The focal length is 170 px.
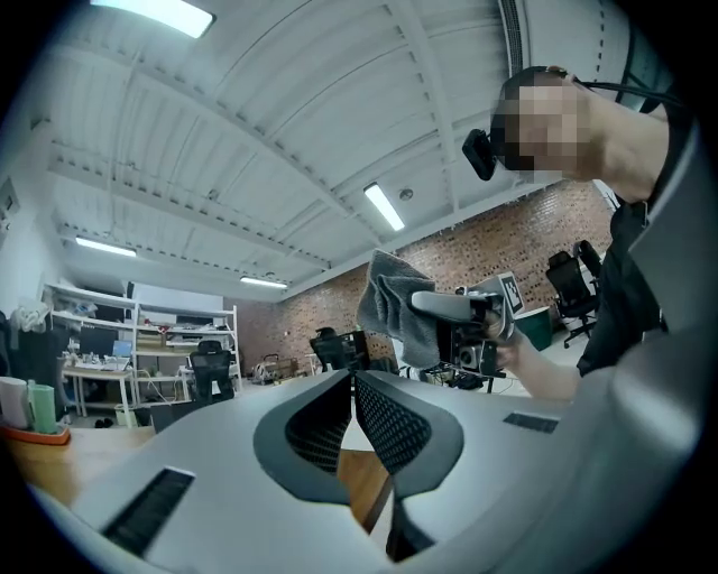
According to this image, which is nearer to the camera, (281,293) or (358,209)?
(358,209)

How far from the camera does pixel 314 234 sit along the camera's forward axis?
10.863 ft

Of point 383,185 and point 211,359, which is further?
point 383,185

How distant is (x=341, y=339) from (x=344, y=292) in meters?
1.980

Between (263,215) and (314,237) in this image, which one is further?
(314,237)

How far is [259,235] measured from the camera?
114.77 inches

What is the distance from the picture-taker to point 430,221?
3.480 m

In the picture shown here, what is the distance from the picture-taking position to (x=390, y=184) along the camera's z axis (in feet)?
8.274

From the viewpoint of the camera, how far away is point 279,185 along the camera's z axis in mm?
2032

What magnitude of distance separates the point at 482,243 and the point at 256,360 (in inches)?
292.71

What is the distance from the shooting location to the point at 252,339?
5.305 meters

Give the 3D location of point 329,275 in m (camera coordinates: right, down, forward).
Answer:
(-0.786, -0.298, 4.629)

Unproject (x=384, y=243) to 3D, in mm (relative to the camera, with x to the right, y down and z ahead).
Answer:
(628, -1001, 3914)

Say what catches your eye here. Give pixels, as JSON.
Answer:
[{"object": "cloth", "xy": [395, 305]}]

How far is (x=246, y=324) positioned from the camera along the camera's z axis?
5.244 m

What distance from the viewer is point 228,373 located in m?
1.751

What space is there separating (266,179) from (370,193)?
1407 mm

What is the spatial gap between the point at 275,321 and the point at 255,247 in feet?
10.390
